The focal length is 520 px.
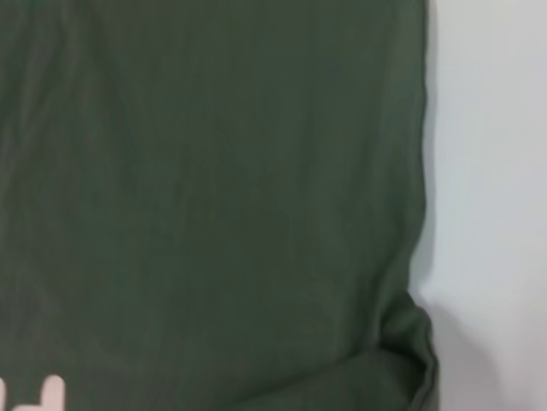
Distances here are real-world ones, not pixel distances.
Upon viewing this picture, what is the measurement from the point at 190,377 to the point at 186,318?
29 millimetres

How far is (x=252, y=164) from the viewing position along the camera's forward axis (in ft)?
0.93

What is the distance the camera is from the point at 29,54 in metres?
0.35

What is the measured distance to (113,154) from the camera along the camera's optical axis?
1.011ft

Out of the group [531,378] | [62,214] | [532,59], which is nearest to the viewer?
[531,378]

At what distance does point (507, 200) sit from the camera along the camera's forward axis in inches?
9.67

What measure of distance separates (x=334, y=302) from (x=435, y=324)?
1.81 inches

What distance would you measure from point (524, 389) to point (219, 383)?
136 millimetres

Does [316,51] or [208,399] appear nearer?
[208,399]

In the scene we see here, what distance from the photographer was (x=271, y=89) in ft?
0.97

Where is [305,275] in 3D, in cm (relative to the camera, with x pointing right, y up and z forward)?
(1.3, -3.3, 25.6)

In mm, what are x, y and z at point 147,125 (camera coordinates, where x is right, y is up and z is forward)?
(-78, 49, 308)

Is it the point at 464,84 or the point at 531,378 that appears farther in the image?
the point at 464,84

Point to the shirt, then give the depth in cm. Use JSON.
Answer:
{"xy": [214, 189], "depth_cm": 28.4}

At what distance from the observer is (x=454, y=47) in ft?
0.91

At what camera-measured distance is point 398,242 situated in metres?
0.25

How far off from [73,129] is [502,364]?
0.27 metres

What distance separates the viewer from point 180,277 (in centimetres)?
27.3
